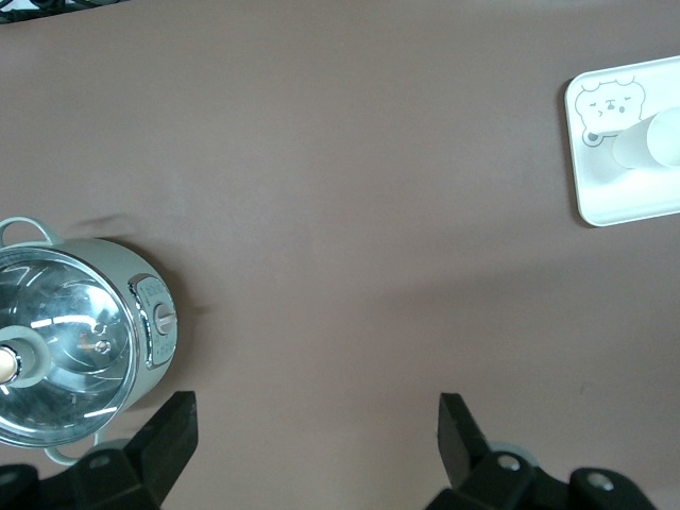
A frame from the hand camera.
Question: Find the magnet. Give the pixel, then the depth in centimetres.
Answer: I can't spot any magnet.

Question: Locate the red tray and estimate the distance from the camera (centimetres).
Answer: I can't tell, because I don't see any red tray.

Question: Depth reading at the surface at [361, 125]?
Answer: 59.4cm

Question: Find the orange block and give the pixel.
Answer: No orange block in view, so I can't say.

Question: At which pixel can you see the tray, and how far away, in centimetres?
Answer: [622, 207], 60.6cm

